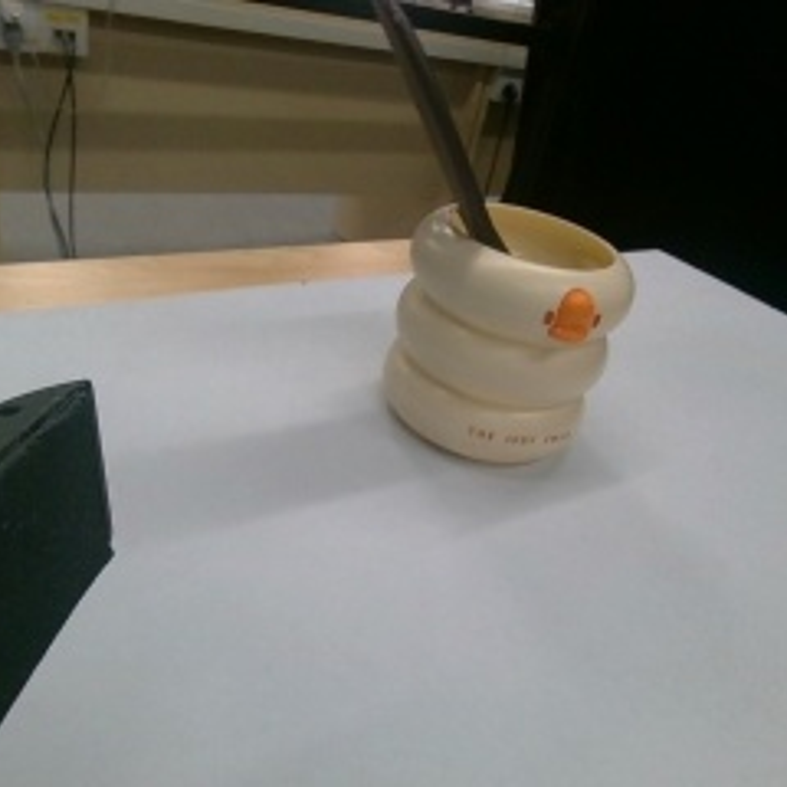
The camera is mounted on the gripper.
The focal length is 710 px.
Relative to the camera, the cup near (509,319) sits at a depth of 29.2 centimeters.
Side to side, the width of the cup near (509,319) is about 9.5 centimeters.
